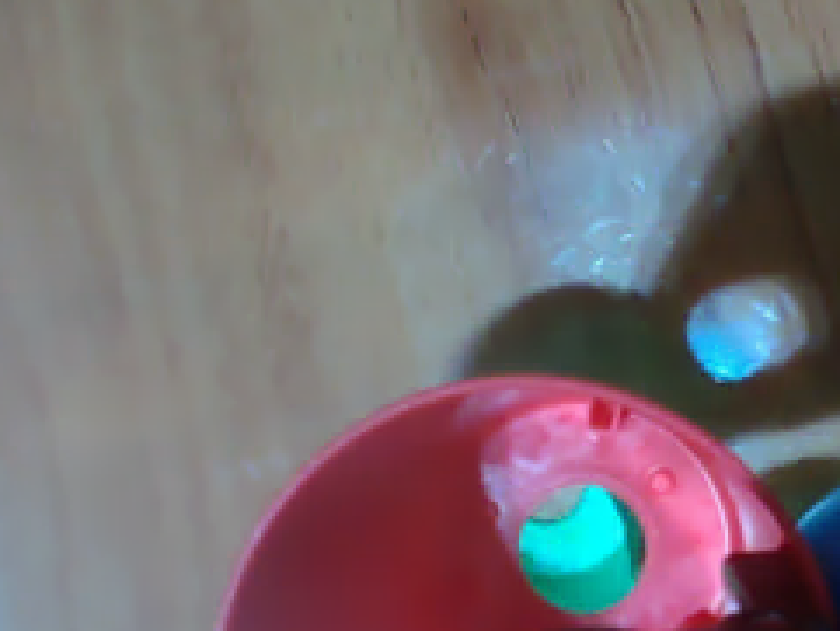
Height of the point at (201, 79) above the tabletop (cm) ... 0.0
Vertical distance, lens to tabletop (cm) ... 40.9
